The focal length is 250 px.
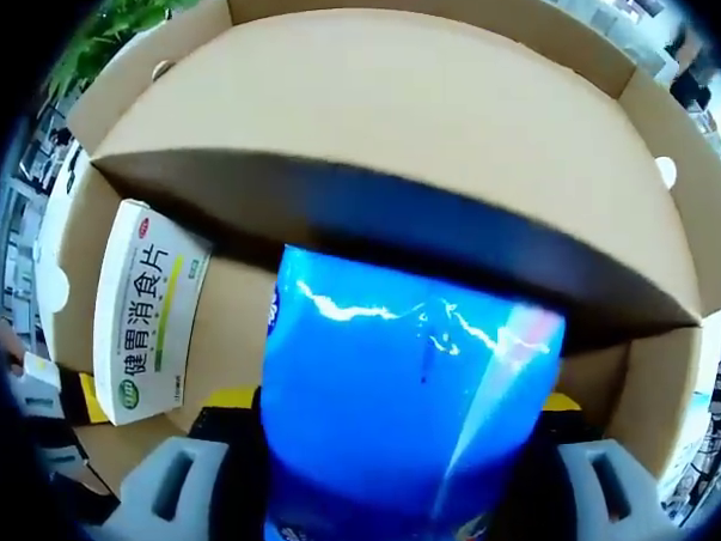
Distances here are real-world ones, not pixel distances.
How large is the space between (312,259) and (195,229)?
92 mm

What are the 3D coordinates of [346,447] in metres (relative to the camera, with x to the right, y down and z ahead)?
(-0.005, 0.052, 0.061)

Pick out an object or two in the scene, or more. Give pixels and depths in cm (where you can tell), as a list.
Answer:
- white medicine box (148,314)
- blue pack (399,427): 6.0 cm

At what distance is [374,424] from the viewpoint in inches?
2.42

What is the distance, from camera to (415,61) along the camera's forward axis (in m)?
0.05

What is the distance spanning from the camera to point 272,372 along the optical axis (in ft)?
0.22

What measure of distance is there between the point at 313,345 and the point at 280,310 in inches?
0.56

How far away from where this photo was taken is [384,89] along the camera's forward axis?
1.79 inches

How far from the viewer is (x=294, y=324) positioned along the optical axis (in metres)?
0.07

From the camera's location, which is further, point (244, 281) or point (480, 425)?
point (244, 281)

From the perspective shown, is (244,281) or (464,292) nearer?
(464,292)

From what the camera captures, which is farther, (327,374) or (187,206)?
(187,206)

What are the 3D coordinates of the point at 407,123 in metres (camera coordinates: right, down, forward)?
(0.008, -0.028, 0.041)

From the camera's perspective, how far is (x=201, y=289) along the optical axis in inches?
5.30

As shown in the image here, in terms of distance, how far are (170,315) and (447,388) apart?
14.0cm

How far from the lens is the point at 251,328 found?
0.416ft

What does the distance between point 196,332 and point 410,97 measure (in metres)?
0.16

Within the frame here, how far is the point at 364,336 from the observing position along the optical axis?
66 millimetres
